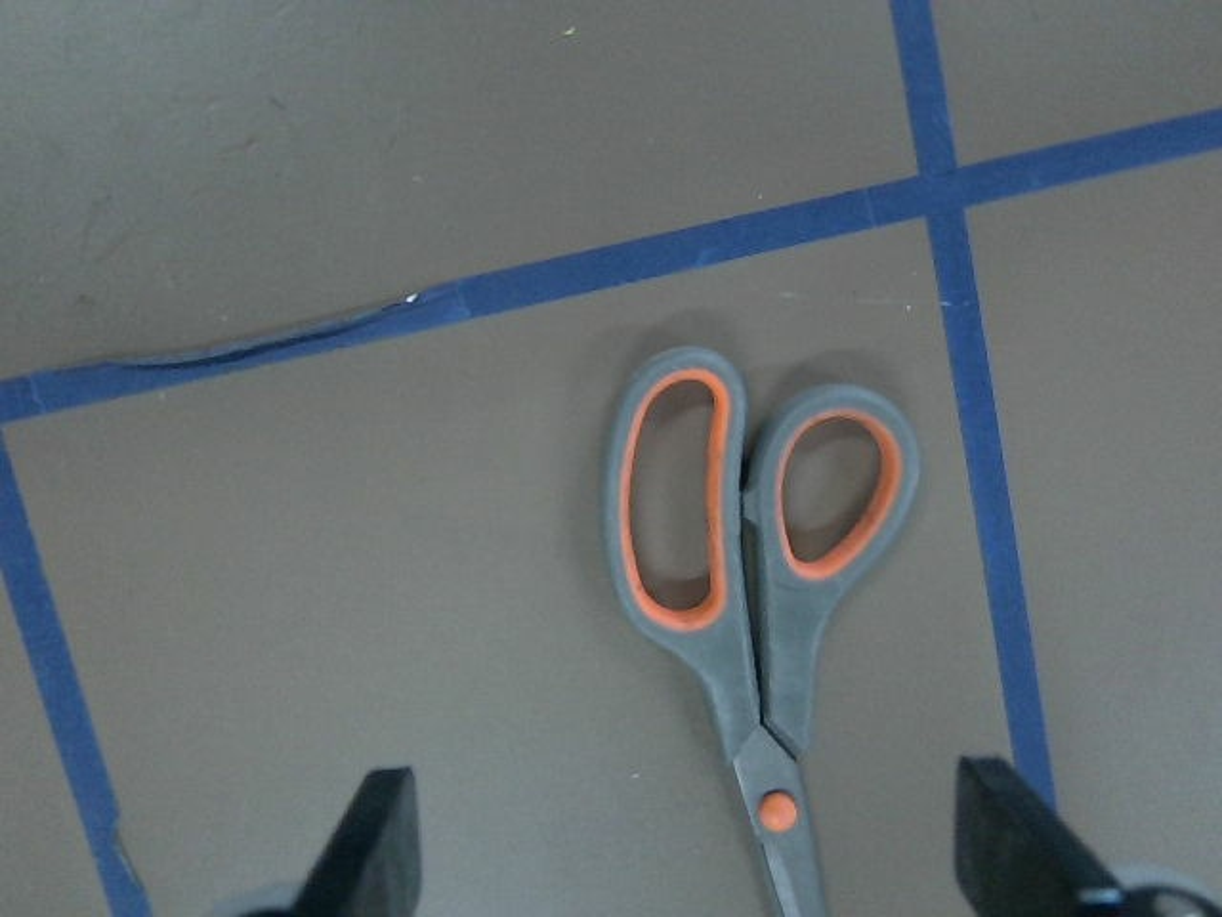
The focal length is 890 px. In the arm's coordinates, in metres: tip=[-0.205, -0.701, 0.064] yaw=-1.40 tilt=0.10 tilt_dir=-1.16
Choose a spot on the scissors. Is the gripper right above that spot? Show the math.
Scissors: at (757, 686)
Where the gripper would land: (638, 667)
Gap right in the image ~ 0.030 m
Gap up in the image ~ -0.005 m
Image right, in the arm's axes = (cos(yaw), sin(yaw)) = (cos(-1.40), sin(-1.40)) = (0.170, -0.985)
Image up, in the arm's axes = (-sin(yaw), cos(yaw)) = (0.985, 0.170)
Move = gap right * image right + gap up * image up = 0.030 * (0.170, -0.985) + (-0.005) * (0.985, 0.170) = (0.000, -0.030) m
New position = tip + move = (-0.205, -0.701) + (0.000, -0.030) = (-0.205, -0.731) m
Length of the move = sqrt(0.000**2 + (-0.030)**2) = 0.030 m
Lined up (within 0.02 m)? 0.030 >= 0.02, so no
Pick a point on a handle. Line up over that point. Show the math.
Handle: at (707, 635)
Where the gripper would land: (638, 667)
Gap right in the image ~ 0.017 m
Gap up in the image ~ 0.009 m
Image right, in the arm's axes = (cos(yaw), sin(yaw)) = (cos(-1.40), sin(-1.40)) = (0.170, -0.985)
Image up, in the arm's axes = (-sin(yaw), cos(yaw)) = (0.985, 0.170)
Move = gap right * image right + gap up * image up = 0.017 * (0.170, -0.985) + 0.009 * (0.985, 0.170) = (0.012, -0.015) m
New position = tip + move = (-0.205, -0.701) + (0.012, -0.015) = (-0.193, -0.716) m
Length of the move = sqrt(0.012**2 + (-0.015)**2) = 0.019 m
Lined up to begin with (within 0.02 m)? 0.019 < 0.02, so yes
